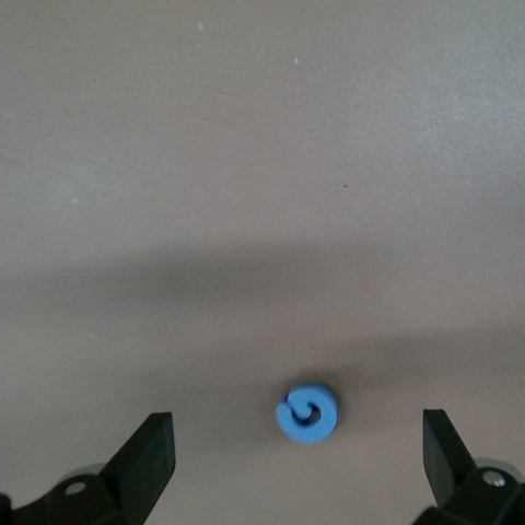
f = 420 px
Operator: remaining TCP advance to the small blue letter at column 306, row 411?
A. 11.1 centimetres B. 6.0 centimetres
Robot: B
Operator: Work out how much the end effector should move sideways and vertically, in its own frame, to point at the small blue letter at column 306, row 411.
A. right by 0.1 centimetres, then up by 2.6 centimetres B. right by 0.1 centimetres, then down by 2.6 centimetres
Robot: B
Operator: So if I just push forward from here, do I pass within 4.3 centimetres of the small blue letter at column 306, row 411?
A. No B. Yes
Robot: B
